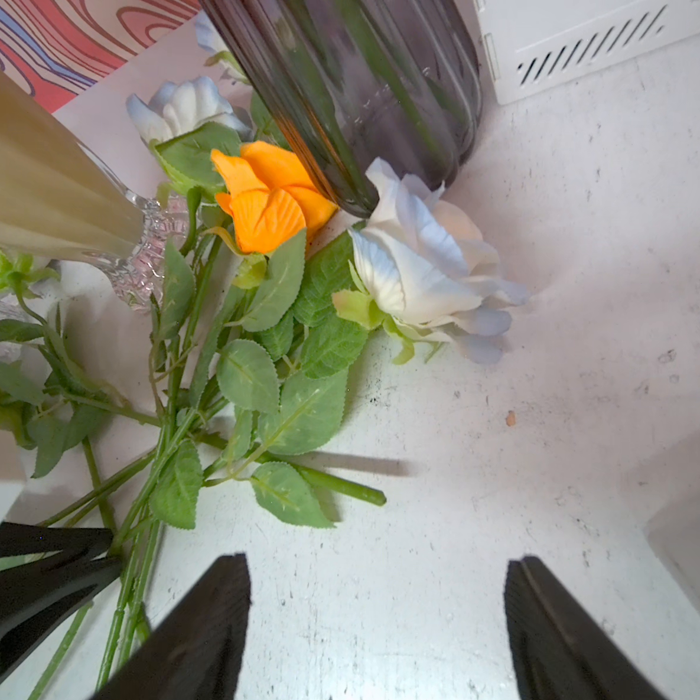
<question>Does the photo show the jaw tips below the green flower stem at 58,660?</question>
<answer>No.</answer>
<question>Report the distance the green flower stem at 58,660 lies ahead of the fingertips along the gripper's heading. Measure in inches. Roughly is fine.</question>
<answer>For the fingertips to be even with the green flower stem at 58,660, the arm must advance 3 in.</answer>
